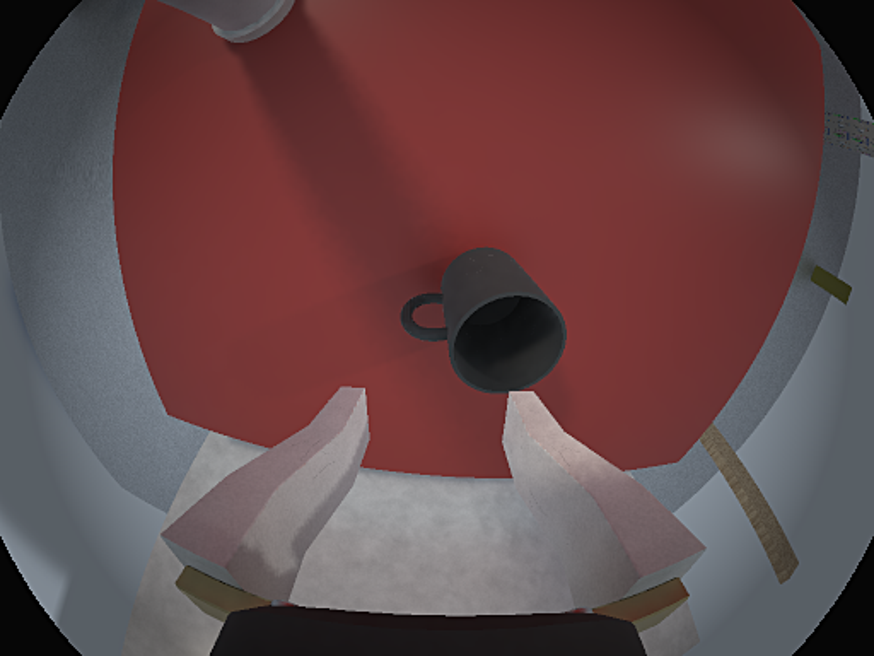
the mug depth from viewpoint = 306mm.
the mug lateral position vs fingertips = Right: 62mm.
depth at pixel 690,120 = 199mm.
